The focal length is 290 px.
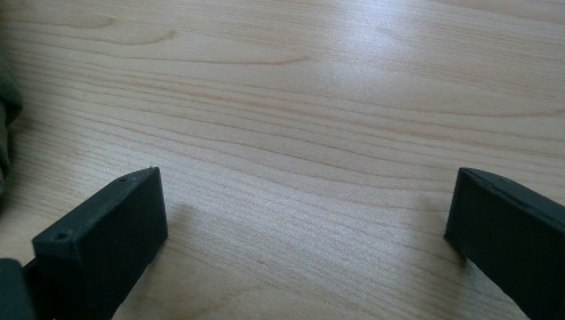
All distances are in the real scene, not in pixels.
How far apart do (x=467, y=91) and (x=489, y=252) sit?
3.10 inches

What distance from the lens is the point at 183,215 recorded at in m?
0.10

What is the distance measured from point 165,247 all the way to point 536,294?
9.9cm

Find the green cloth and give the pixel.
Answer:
(4, 134)

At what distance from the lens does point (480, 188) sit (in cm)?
7.2

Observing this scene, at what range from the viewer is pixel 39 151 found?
0.379ft

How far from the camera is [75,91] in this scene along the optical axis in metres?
0.13

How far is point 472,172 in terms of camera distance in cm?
7.7

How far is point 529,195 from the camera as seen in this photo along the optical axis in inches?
2.60

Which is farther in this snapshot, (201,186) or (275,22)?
(275,22)

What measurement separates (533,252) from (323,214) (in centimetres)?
5.6

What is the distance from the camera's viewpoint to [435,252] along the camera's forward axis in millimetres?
94

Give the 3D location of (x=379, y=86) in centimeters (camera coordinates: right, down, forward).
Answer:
(4.2, -3.2, 12.5)

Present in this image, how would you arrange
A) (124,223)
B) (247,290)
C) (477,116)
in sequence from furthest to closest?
(477,116), (247,290), (124,223)

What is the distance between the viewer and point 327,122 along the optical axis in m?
0.12

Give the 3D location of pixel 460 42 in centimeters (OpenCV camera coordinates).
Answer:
(8.4, -5.5, 13.5)

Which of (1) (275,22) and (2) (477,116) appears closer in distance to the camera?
(2) (477,116)

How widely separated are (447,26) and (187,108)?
13.0 cm
